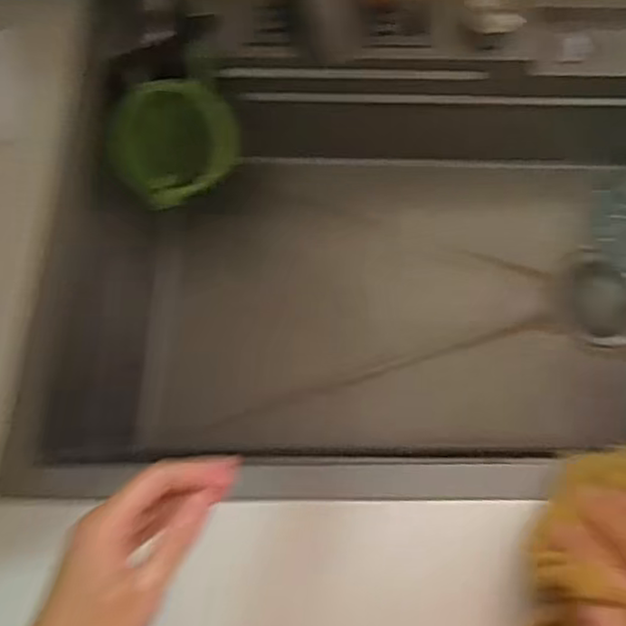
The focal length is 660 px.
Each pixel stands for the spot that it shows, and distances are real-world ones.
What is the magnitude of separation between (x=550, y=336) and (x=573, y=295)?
0.052 metres

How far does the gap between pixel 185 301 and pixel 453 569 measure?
373 mm

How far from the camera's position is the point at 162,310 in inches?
28.36

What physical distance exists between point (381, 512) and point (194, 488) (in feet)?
0.522

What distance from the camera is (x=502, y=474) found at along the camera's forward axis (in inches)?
19.53

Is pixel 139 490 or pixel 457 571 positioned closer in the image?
pixel 139 490

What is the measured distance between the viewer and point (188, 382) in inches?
27.94

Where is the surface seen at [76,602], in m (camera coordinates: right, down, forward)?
(-0.108, 0.133, 0.357)

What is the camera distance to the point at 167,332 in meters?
0.707

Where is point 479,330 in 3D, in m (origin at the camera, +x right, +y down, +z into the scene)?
(0.191, 0.017, 0.727)

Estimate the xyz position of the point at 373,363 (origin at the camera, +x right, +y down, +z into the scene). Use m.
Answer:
(0.072, 0.051, 0.745)

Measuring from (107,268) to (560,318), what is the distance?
49.1cm

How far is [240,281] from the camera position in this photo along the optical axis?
0.717m

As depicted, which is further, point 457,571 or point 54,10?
point 54,10

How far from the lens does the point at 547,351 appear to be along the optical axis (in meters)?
0.708

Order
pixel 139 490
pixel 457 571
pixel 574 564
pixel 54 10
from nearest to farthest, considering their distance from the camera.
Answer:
pixel 139 490
pixel 574 564
pixel 457 571
pixel 54 10

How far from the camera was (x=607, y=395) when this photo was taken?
68.2cm

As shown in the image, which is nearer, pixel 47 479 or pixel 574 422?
pixel 47 479

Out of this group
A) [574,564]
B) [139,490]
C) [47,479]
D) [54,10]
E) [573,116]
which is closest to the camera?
[139,490]

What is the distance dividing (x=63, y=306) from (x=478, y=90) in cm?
42.6

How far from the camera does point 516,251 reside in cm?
70.7

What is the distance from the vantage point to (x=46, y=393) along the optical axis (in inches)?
21.74

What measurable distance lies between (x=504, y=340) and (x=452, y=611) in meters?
0.318
